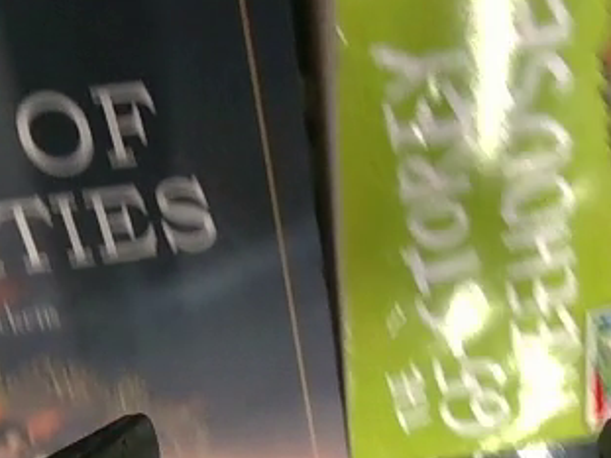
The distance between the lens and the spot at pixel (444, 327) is 17.3 cm.
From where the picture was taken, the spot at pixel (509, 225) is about 16.2 cm away.
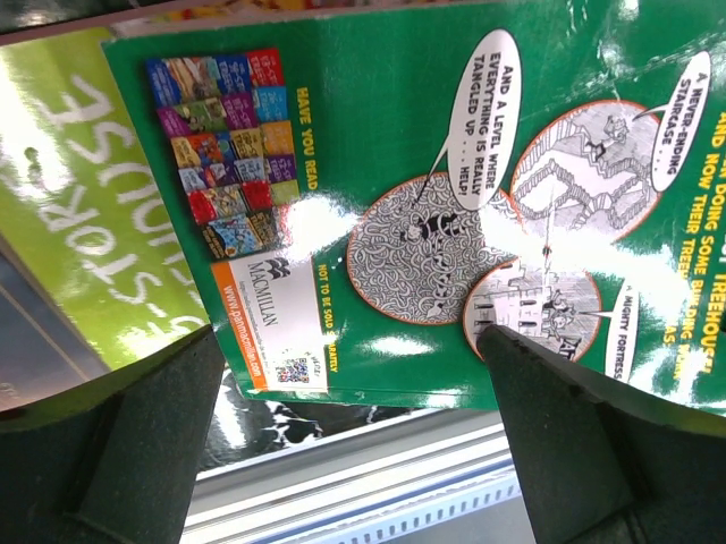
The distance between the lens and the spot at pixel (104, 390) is 8.8 cm.
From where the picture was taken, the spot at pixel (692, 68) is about 10.7 cm away.
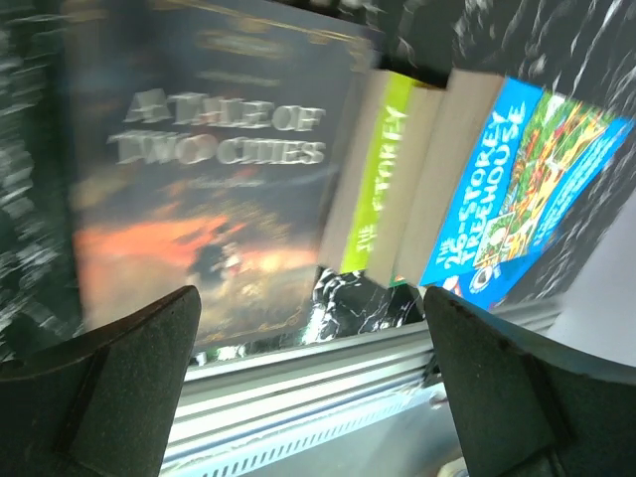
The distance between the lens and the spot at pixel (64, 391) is 6.8 cm.
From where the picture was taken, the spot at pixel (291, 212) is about 23.8 cm away.
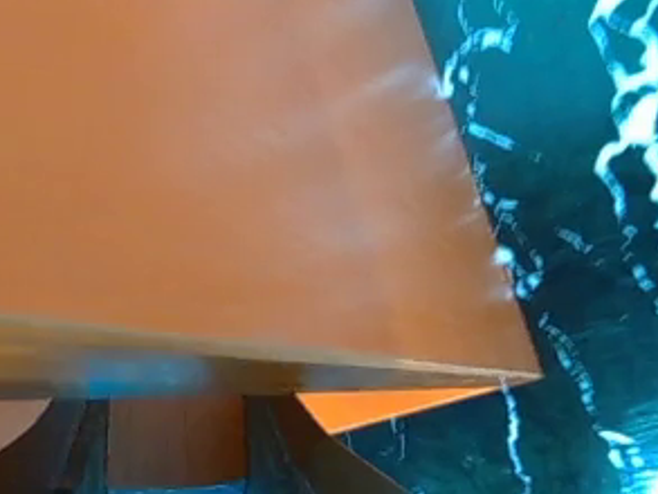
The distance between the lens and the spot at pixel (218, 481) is 12.4 cm.
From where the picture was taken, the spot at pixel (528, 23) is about 33.1 cm away.
